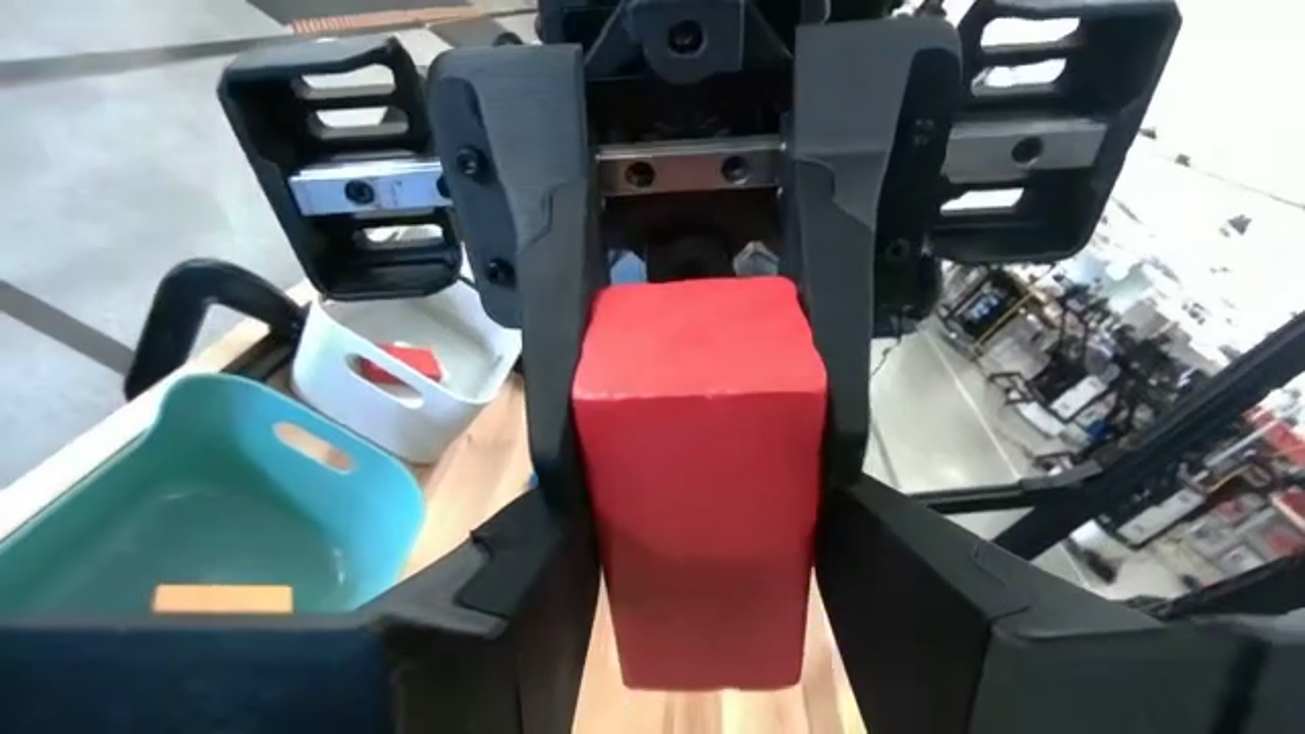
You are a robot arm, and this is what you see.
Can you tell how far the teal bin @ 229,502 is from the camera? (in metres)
Looks like 0.380 m.
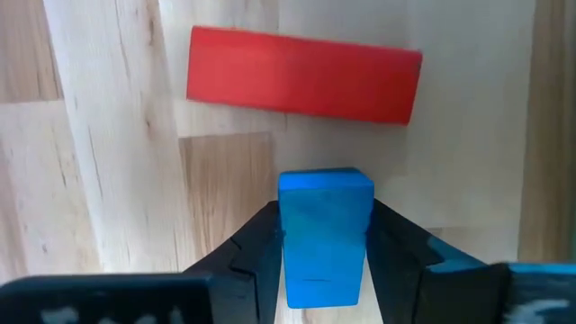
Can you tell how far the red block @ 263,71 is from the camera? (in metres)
Looks like 0.094 m.
